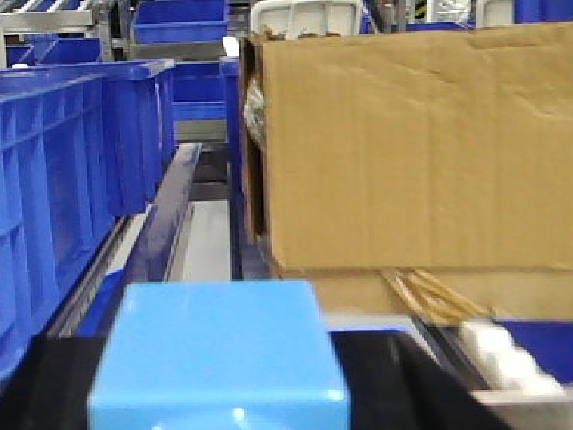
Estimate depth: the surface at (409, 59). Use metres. 0.458 metres.
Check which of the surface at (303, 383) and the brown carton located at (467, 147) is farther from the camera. The brown carton located at (467, 147).
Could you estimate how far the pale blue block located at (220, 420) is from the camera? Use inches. 3.3 inches.
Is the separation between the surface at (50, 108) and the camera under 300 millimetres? No.
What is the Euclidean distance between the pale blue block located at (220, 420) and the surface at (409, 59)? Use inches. 15.8 inches.
